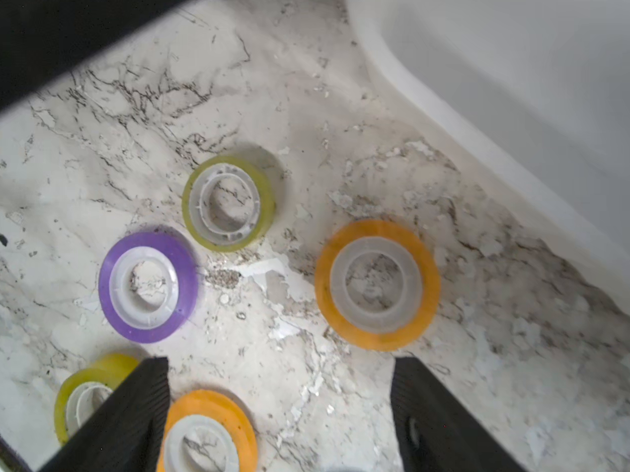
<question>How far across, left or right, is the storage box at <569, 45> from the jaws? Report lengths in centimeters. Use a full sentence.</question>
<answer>With respect to the gripper tips, the lateral displacement of the storage box at <569, 45> is 12.4 cm right.</answer>
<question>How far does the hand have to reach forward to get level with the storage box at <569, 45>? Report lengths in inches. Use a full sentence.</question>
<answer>Depth-wise, along the approach, the storage box at <569, 45> lies in front of the fingers by 3.6 in.</answer>
